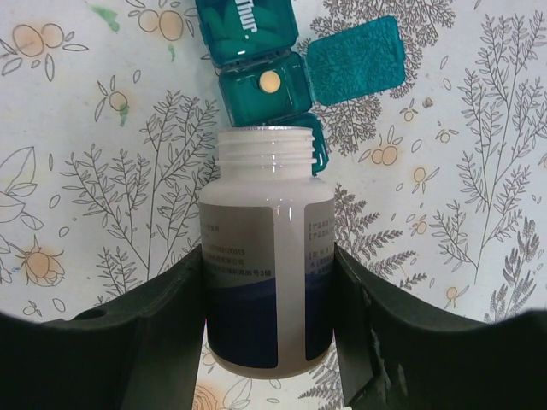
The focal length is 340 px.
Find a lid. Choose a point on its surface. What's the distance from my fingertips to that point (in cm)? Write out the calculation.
Where the fingertips would meet: at (270, 252), depth: about 14.9 cm
Lid: at (355, 58), depth: about 14.2 cm
Forward = object depth - fingertip depth = 14.2 - 14.9 = -0.7 cm
Right of the fingertips: about 3.6 cm
Down from the fingertips: about -8.3 cm
Total distance = sqrt(forward^2 + right^2 + down^2) = sqrt((-0.7)^2 + 3.6^2 + (-8.3)^2) = 9.1 cm
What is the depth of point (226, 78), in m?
0.148
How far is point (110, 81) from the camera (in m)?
0.154
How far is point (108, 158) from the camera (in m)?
0.161
